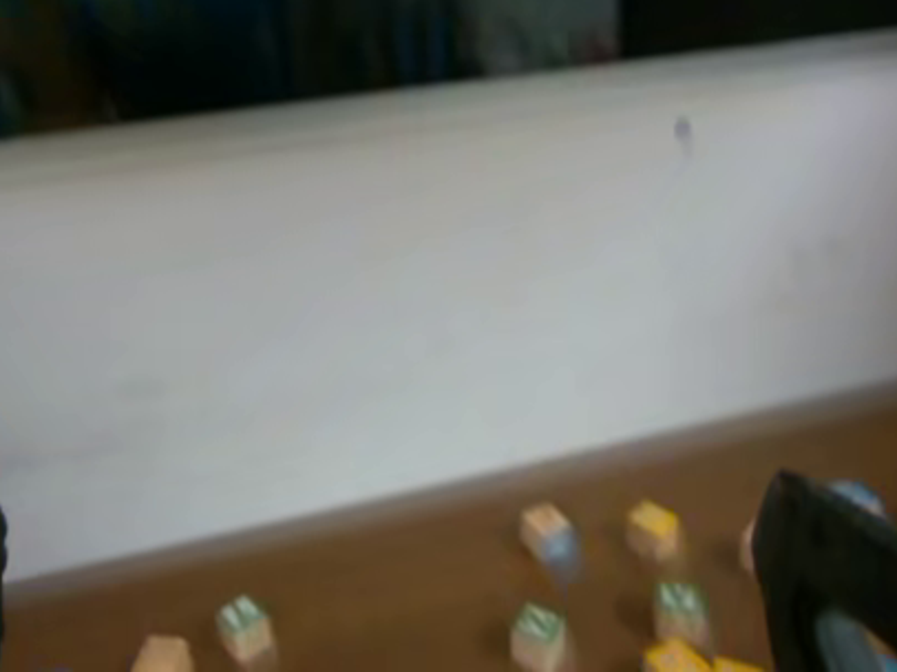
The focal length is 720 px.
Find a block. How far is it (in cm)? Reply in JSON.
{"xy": [652, 525], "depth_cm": 61.1}
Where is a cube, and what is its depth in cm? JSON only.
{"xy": [540, 628], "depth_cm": 51.9}
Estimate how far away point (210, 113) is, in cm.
56.6
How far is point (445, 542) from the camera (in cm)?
65.8
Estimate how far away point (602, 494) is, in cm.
70.3
